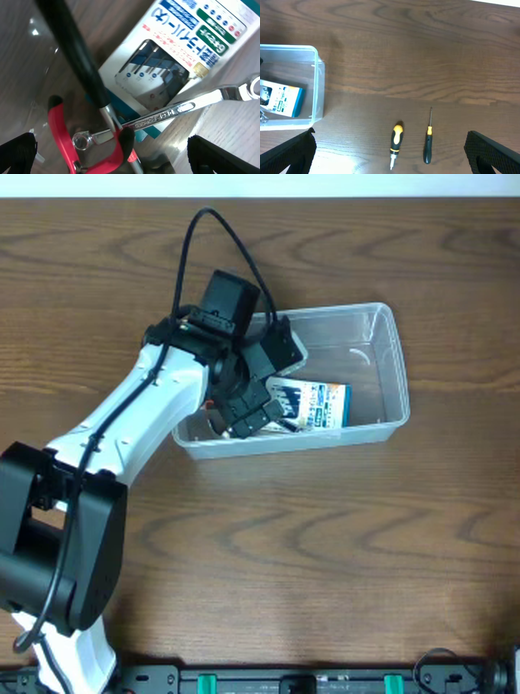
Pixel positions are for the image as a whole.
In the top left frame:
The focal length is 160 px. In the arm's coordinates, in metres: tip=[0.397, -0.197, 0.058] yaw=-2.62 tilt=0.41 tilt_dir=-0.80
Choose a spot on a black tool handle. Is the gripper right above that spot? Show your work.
Black tool handle: at (78, 53)
Going straight down, the gripper lands at: (114, 128)
Error right in the picture: about -0.022 m
Error up in the picture: about 0.054 m
Picture right, in the arm's axes = (cos(yaw), sin(yaw)) = (cos(-2.62), sin(-2.62)) = (-0.867, -0.498)
Picture up, in the arm's axes = (-sin(yaw), cos(yaw)) = (0.498, -0.867)
Move = error right * picture right + error up * picture up = -0.022 * (-0.867, -0.498) + 0.054 * (0.498, -0.867) = (0.046, -0.036) m
New position = tip + move = (0.397, -0.197) + (0.046, -0.036) = (0.443, -0.233) m
Distance to move = sqrt(0.046^2 + (-0.036)^2) = 0.058 m
Lined up (within 0.02 m)? 0.058 >= 0.02, so no
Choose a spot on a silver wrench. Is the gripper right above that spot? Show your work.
Silver wrench: at (183, 107)
Going straight down, the gripper lands at: (114, 128)
Error right in the picture: about 0.053 m
Error up in the picture: about 0.017 m
Picture right, in the arm's axes = (cos(yaw), sin(yaw)) = (cos(-2.62), sin(-2.62)) = (-0.867, -0.498)
Picture up, in the arm's axes = (-sin(yaw), cos(yaw)) = (0.498, -0.867)
Move = error right * picture right + error up * picture up = 0.053 * (-0.867, -0.498) + 0.017 * (0.498, -0.867) = (-0.037, -0.041) m
New position = tip + move = (0.397, -0.197) + (-0.037, -0.041) = (0.360, -0.238) m
Distance to move = sqrt((-0.037)^2 + (-0.041)^2) = 0.055 m
Lined up (within 0.02 m)? 0.055 >= 0.02, so no
